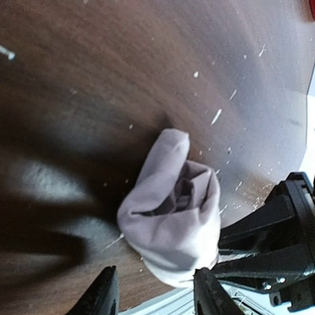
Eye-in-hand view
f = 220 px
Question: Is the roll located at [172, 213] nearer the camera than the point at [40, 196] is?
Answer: No

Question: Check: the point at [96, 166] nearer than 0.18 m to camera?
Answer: Yes

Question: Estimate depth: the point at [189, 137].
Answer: Roughly 12.0 cm

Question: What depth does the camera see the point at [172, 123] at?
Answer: Roughly 10.6 cm

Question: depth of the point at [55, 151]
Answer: Roughly 6.9 cm

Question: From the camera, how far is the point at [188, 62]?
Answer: Roughly 9.8 cm

